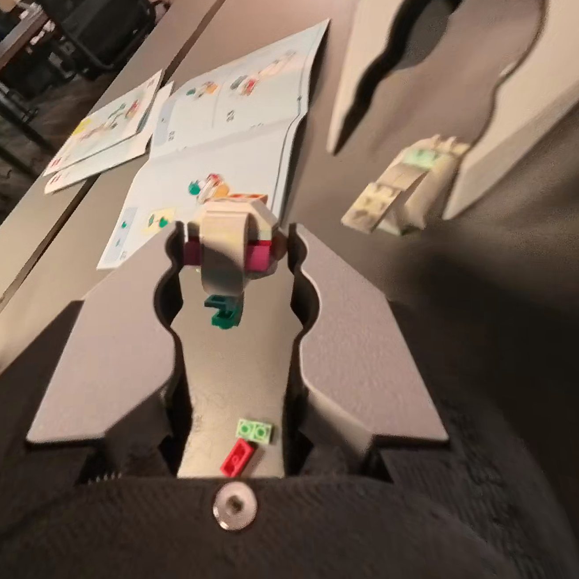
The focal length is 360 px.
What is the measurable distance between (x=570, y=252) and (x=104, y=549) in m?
0.177

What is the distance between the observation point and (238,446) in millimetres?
165

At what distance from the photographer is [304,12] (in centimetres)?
34.1

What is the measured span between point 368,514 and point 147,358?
49mm

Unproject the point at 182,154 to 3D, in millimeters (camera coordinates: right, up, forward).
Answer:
(-101, 125, 306)

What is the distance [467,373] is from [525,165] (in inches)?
4.04

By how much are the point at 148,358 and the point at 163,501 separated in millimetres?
31

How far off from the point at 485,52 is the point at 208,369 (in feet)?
0.803

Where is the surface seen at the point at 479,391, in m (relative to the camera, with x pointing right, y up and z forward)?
(0.067, -0.036, 0.146)

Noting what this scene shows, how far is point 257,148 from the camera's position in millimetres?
256

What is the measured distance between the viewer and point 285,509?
0.173ft

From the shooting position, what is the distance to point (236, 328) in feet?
0.655

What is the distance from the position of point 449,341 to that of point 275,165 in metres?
0.153

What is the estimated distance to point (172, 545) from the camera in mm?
47

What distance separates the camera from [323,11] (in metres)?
0.325

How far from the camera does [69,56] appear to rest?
5.294 ft

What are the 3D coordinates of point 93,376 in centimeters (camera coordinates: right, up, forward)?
(-4.1, -1.7, 6.9)

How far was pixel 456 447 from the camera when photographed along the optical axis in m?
0.069
